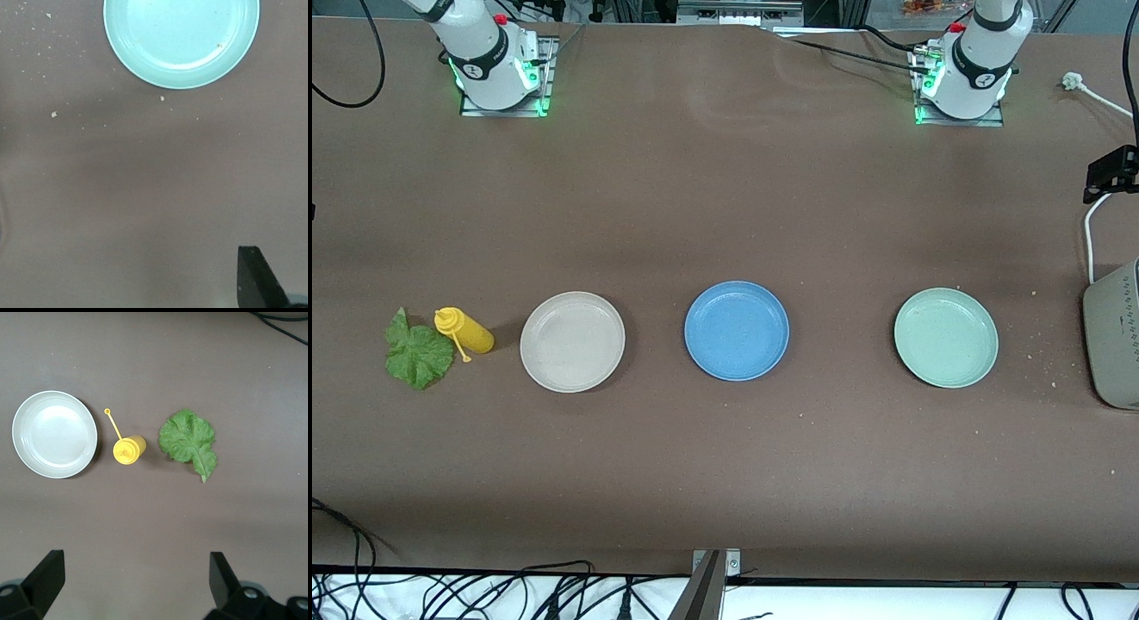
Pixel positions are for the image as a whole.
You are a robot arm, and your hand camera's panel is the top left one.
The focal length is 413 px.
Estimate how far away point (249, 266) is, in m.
0.132
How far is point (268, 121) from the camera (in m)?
0.590
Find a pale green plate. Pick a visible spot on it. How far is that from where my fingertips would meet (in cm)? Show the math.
Where the fingertips would meet: at (117, 254), depth ~ 16.4 cm
Pale green plate: at (182, 9), depth ~ 54.3 cm
Forward = object depth - fingertip depth = 54.3 - 16.4 = 37.9 cm
Right of the fingertips ~ 6.1 cm
Down from the fingertips ~ -17.9 cm
Distance = sqrt(forward**2 + right**2 + down**2) = sqrt(37.9**2 + 6.1**2 + (-17.9)**2) = 42.4 cm
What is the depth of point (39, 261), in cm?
63.1
